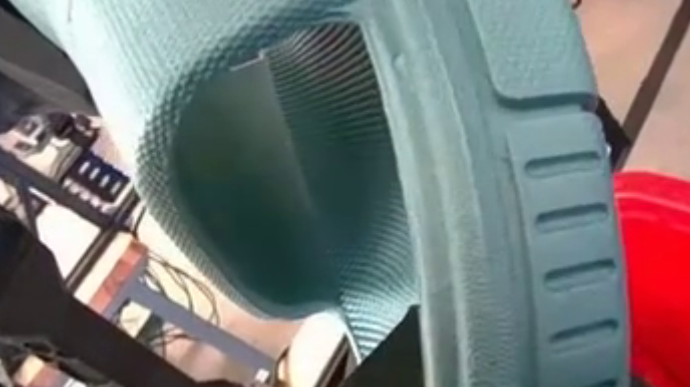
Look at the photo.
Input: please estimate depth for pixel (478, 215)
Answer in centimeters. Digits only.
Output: 6.0
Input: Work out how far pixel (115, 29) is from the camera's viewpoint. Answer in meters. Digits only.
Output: 0.076
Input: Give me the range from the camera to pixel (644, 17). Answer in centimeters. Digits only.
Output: 185.9
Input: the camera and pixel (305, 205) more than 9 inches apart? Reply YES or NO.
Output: NO
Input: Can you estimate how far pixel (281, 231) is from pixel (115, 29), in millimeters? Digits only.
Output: 73
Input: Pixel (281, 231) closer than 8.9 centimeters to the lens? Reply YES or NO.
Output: NO
